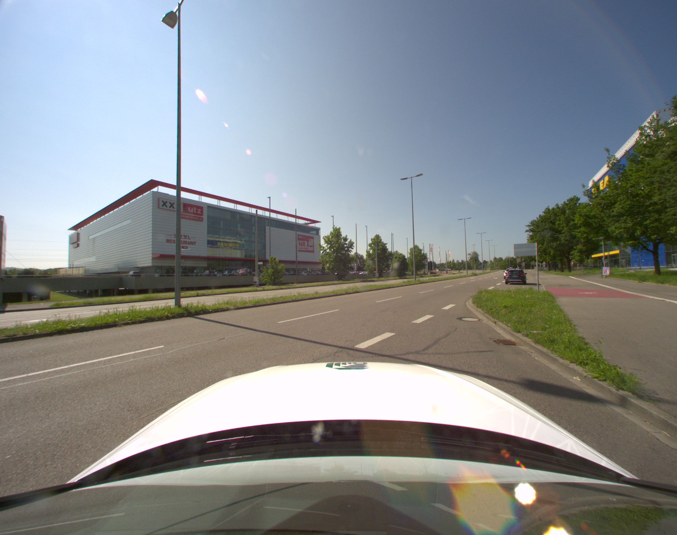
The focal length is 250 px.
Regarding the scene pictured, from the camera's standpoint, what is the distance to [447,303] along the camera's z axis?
1175cm

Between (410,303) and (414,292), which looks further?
(414,292)

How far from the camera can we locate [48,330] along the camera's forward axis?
6.60 meters

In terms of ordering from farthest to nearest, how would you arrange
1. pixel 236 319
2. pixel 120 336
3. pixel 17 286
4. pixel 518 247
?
pixel 17 286 > pixel 518 247 > pixel 236 319 > pixel 120 336

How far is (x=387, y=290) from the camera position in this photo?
1995 centimetres

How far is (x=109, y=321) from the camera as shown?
7.53 metres

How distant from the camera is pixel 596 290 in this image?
1619cm

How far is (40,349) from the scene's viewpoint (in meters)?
5.39

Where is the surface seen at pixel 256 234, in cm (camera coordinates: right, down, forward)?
(-1104, -388, 3213)

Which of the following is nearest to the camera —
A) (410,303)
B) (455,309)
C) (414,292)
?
(455,309)

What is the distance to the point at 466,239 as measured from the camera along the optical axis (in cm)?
5321

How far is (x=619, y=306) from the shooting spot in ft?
28.4

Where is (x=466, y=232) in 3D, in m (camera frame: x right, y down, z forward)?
(25.83, -7.03, 53.31)

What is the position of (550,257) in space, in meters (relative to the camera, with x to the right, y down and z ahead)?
(52.10, -2.16, 63.68)

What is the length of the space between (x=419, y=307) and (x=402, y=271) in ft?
202

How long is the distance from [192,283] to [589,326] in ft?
115

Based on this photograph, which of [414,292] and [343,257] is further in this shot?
[343,257]

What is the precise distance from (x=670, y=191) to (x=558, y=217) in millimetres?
41663

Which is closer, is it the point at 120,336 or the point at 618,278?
the point at 120,336

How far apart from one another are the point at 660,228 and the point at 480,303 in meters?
30.9

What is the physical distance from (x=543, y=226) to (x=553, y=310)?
188 feet

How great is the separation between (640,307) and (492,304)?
439cm

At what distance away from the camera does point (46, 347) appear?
552cm
